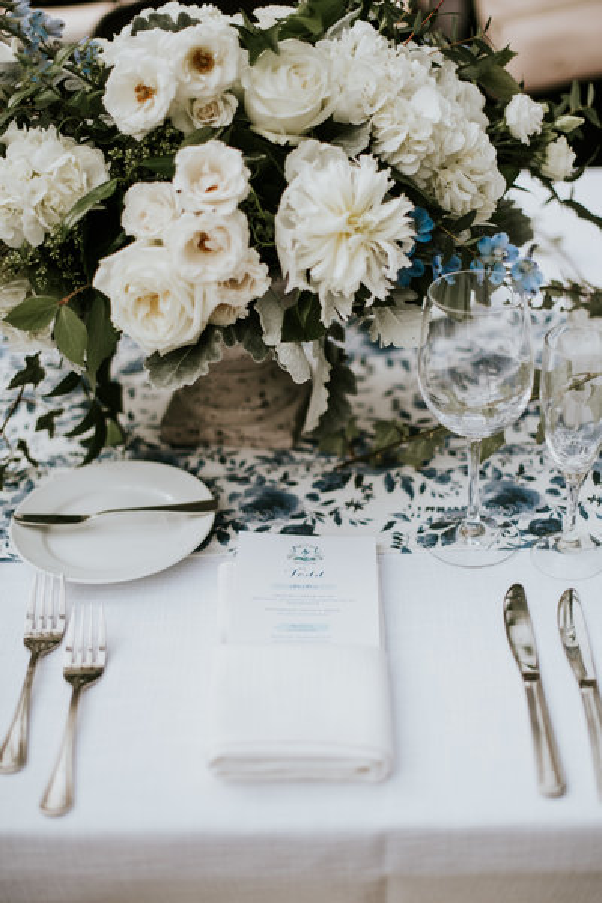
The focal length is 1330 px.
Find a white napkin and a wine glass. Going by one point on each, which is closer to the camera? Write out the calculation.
White napkin: at (298, 711), depth ≈ 86.5 cm
Wine glass: at (473, 392), depth ≈ 98.9 cm
Comparison: 86.5 < 98.9
Closer to the camera: white napkin
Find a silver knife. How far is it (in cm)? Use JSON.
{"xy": [533, 691], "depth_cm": 90.7}
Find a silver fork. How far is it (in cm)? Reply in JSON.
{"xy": [79, 679], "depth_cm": 92.5}
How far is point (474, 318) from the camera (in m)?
0.95
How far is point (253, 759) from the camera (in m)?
0.85
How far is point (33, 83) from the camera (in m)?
0.98
